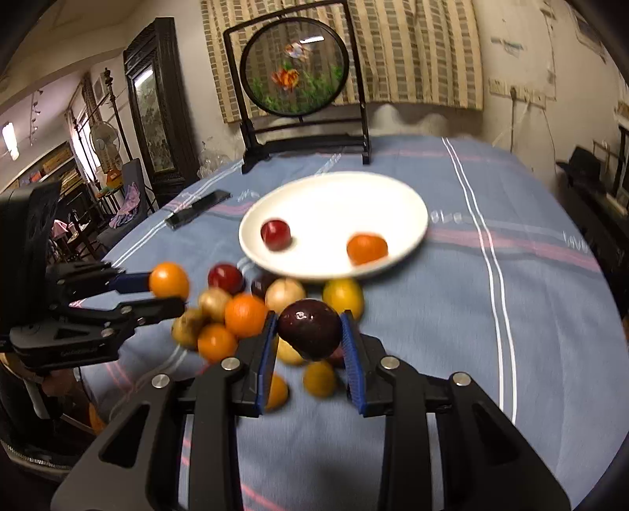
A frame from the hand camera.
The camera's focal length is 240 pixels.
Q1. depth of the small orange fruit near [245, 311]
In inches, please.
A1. 8 inches

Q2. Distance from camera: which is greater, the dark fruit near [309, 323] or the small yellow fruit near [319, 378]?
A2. the small yellow fruit

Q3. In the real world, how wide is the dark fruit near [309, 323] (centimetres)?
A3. 3 centimetres

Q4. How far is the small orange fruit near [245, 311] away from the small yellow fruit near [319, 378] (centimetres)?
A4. 9 centimetres

